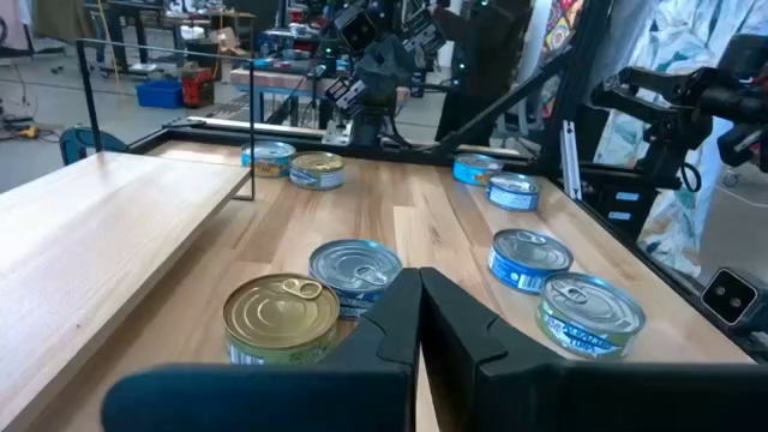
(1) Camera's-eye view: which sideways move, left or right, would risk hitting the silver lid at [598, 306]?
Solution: right
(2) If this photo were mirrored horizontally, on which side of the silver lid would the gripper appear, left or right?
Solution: right
